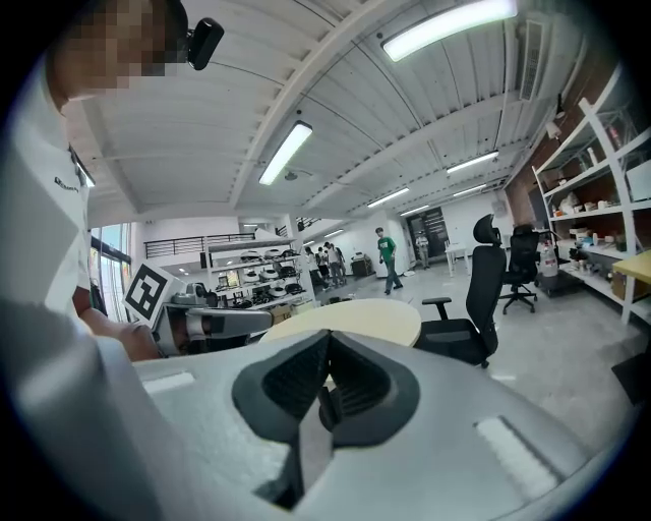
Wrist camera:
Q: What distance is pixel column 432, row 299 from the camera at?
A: 108.6 cm
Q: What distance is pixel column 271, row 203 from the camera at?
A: 338.7 cm
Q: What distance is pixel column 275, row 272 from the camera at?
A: 287.9 cm
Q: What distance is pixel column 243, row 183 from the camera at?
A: 207.4 cm
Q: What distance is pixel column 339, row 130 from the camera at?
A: 171.0 cm
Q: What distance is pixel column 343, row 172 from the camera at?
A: 277.9 cm
